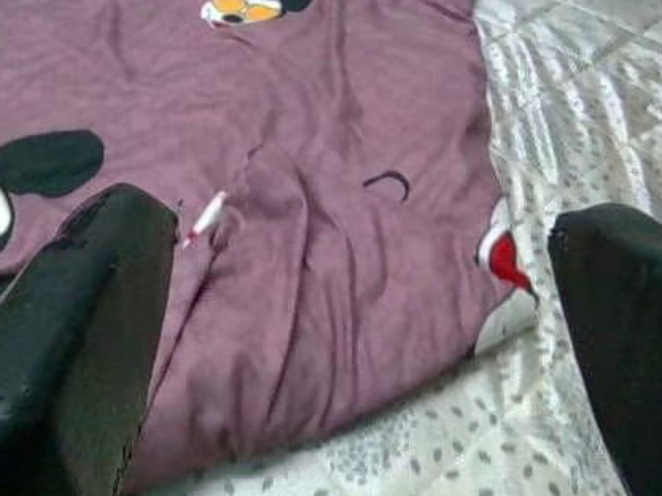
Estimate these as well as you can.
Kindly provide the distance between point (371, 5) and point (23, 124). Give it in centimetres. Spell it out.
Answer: thirty-eight centimetres
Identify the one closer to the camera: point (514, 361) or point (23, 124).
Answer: point (514, 361)
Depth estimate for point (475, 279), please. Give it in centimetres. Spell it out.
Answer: forty-three centimetres
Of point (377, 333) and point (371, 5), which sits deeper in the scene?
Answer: point (371, 5)
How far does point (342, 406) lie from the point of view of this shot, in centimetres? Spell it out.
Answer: forty centimetres
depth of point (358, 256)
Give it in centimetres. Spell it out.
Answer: forty-three centimetres
